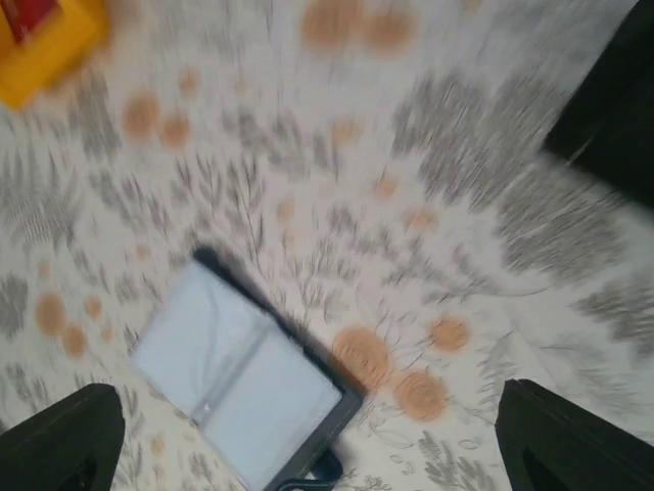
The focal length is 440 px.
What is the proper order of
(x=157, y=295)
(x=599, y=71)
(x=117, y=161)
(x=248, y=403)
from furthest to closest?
(x=117, y=161)
(x=157, y=295)
(x=248, y=403)
(x=599, y=71)

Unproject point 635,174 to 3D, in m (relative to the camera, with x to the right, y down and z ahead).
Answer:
(0.146, -0.034, 0.214)

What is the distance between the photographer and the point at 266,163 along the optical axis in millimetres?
301

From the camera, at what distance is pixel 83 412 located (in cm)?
7.9

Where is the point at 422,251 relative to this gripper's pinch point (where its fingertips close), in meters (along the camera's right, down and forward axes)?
(0.058, -0.031, 0.162)

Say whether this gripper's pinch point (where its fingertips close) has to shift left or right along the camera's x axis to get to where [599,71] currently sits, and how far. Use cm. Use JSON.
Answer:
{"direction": "right", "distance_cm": 10.8}

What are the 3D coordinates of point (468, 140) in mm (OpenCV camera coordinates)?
(79, -59, 251)

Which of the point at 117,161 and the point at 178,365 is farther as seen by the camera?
the point at 117,161

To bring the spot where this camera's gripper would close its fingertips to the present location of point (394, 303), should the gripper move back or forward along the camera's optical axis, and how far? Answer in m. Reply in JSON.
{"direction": "forward", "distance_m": 0.166}

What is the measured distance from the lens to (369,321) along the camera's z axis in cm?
26.6

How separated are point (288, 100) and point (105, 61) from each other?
0.19m

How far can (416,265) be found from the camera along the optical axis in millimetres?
258

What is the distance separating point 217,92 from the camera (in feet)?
1.05

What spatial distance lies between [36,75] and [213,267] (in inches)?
9.10

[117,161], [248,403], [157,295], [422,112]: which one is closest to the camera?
[422,112]

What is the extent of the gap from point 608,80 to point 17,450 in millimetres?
214

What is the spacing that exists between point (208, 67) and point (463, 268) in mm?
234

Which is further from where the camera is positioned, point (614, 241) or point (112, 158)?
point (112, 158)

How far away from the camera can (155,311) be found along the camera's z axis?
0.33 metres

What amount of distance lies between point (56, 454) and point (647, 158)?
0.26 m

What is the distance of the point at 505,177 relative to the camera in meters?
0.24

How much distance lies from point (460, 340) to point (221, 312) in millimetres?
153

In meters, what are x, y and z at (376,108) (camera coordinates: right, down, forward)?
(0.030, -0.084, 0.273)

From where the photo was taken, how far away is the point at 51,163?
0.39 m

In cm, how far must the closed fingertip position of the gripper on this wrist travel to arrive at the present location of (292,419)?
20.1

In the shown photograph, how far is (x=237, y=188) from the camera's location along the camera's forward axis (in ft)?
1.01

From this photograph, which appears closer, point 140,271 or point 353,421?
point 353,421
